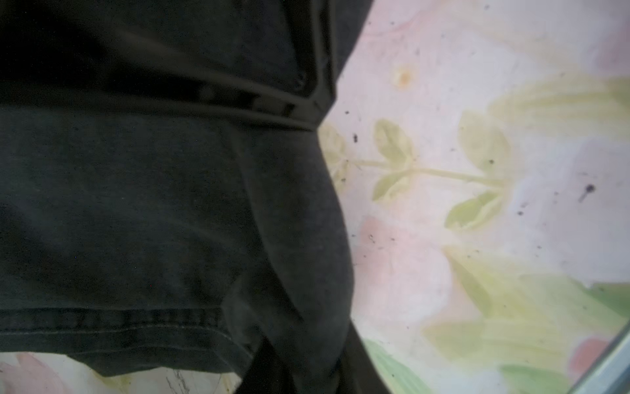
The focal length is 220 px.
The point at (414, 99) has a depth from the camera of 4 inches.
Along the optical axis, the point at (101, 374) is offset behind the point at (388, 105) by 3 inches.
The 3D distance between the point at (101, 374) and the point at (409, 346) comes to 9 inches.
The depth at the point at (524, 375) is 5 inches.
